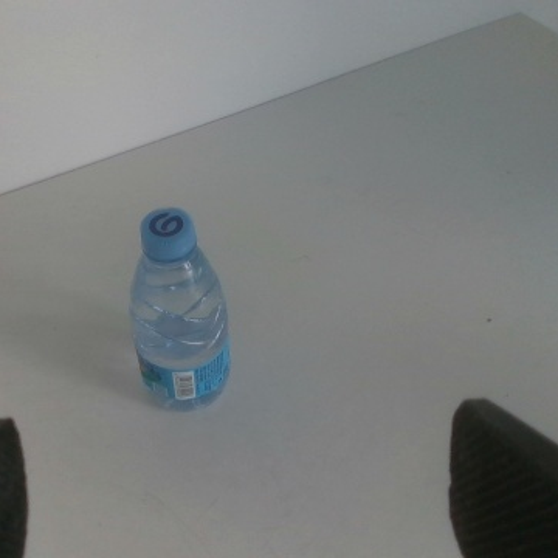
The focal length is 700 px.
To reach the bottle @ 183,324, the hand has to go left.
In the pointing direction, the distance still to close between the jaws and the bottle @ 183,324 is 12 inches.
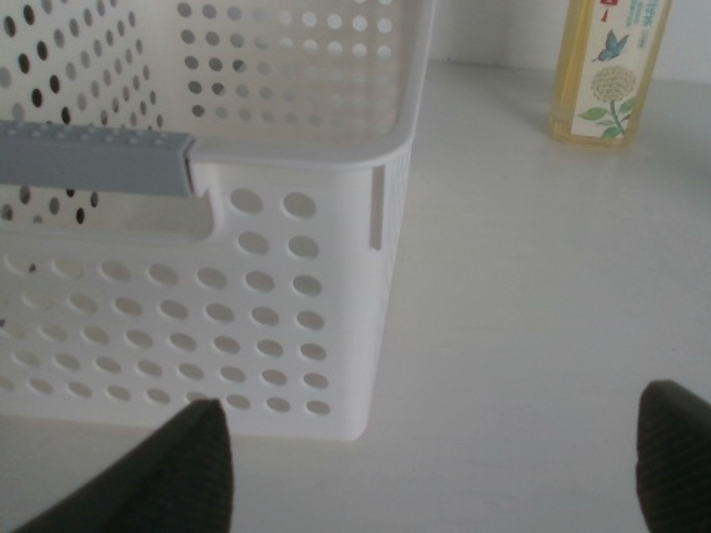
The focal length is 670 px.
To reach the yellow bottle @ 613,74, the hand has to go right.
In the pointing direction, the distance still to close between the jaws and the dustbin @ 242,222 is 3 inches.
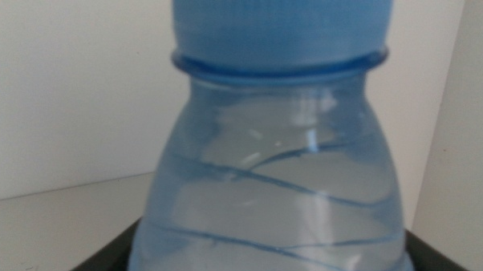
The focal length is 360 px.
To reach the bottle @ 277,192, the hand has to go right.
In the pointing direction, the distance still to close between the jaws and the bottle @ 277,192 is 6 inches.
